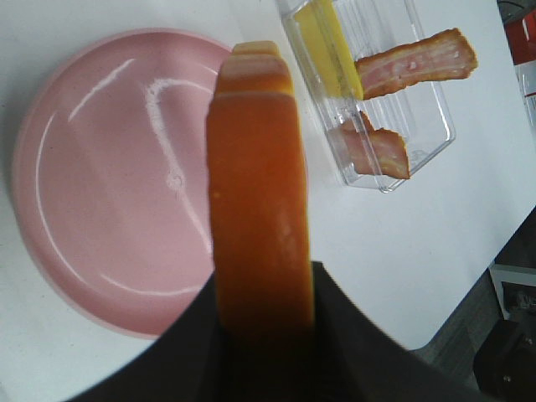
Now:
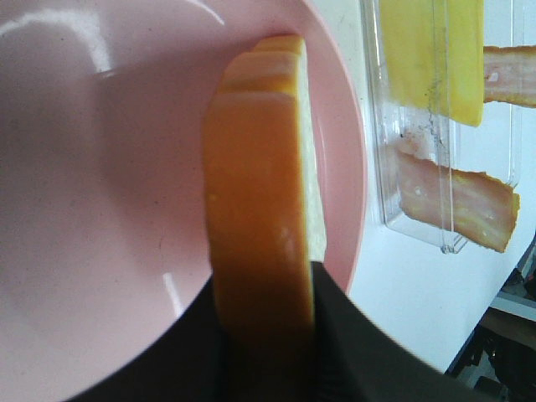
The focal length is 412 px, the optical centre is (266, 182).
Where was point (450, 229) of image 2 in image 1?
[380, 174]
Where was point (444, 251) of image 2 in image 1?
[382, 190]
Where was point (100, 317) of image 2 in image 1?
[148, 235]
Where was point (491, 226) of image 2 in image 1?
[397, 163]
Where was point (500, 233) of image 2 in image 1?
[403, 165]
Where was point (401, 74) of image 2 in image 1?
[325, 78]
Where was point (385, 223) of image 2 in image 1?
[347, 183]
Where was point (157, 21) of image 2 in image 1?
[153, 80]
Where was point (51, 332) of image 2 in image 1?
[124, 241]
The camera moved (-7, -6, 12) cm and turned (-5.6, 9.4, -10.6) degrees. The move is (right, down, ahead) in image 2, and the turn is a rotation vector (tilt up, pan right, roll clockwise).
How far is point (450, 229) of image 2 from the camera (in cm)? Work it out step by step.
Match in image 1: (380, 174)
Lens distortion: small
With the camera's turn undone = (380, 174) rotated by (5.6, -9.4, 10.6) degrees = (314, 149)
Parallax in x = 314 − 450 = -136 px
Pixels from centre = 314 − 266 = 48 px
Depth = (focal length × move right − pixels from centre × move ahead) ÷ parallax = (412 × (-7) − 48 × 12) ÷ (-136) = (-2884 − 576) ÷ (-136) = -3460 ÷ (-136) = 25.4 cm
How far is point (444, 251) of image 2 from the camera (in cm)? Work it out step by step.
Match in image 1: (382, 190)
Lens distortion: small
With the camera's turn undone = (382, 190) rotated by (5.6, -9.4, 10.6) degrees = (312, 165)
Parallax in x = 312 − 444 = -132 px
Pixels from centre = 312 − 266 = 46 px
Depth = (focal length × move right − pixels from centre × move ahead) ÷ parallax = (412 × (-7) − 46 × 12) ÷ (-132) = (-2884 − 552) ÷ (-132) = -3436 ÷ (-132) = 26.0 cm
